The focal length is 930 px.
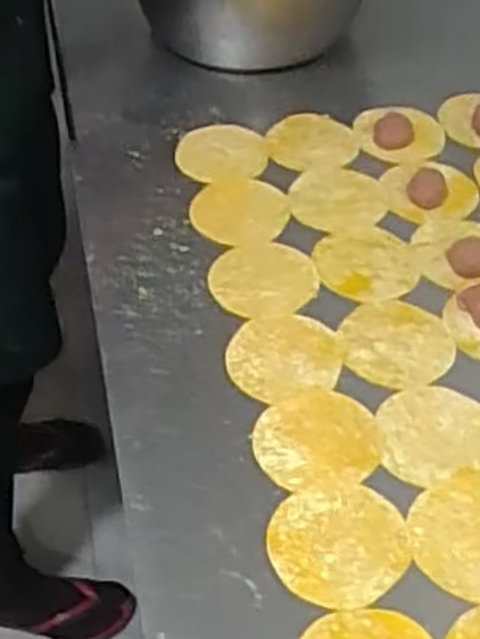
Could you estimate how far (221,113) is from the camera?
2.900 ft

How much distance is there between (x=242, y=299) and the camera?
0.706 metres

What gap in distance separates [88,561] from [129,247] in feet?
2.630

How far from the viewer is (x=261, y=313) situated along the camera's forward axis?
0.696 m

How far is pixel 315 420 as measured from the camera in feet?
2.065

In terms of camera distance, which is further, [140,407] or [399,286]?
[399,286]

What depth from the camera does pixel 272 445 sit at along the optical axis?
0.614m

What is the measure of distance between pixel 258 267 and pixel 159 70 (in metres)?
0.332

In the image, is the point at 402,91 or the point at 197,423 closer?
the point at 197,423

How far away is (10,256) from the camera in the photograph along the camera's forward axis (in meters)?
0.938

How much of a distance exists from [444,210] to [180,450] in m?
0.315

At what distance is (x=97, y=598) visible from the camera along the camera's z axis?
1.329 meters

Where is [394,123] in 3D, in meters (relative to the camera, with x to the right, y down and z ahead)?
(0.140, -0.177, 0.834)

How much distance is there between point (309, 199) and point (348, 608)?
0.362 m

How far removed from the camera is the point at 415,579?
0.553m

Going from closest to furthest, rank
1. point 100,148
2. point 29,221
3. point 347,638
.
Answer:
1. point 347,638
2. point 100,148
3. point 29,221

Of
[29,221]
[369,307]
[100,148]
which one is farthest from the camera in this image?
[29,221]

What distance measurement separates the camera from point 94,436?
58.75 inches

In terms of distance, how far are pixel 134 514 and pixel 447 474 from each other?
0.200 metres

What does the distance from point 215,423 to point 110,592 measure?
793 mm

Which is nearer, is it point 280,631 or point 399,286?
point 280,631

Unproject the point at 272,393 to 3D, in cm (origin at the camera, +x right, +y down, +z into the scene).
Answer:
(2.2, 5.1, 64.5)

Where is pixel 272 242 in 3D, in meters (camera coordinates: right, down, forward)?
(0.026, -0.062, 0.744)
